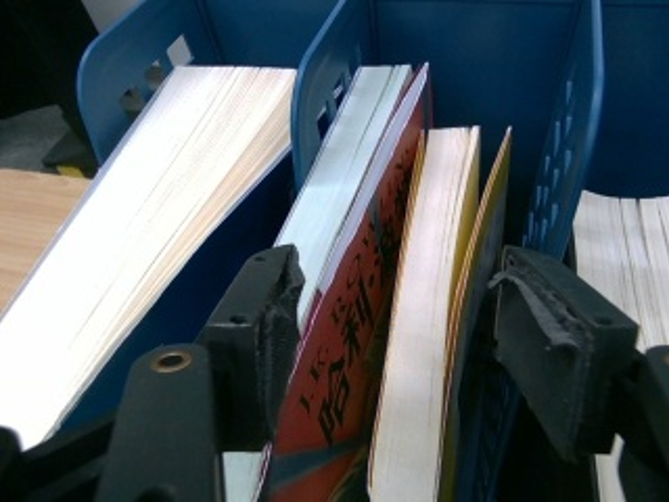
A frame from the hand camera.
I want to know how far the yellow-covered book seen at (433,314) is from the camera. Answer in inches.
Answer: approximately 5 in
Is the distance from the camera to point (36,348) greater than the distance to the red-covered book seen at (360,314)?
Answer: nope
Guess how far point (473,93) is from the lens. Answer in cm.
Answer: approximately 20 cm
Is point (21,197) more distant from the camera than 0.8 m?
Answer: nope
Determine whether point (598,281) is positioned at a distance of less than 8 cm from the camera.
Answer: nope
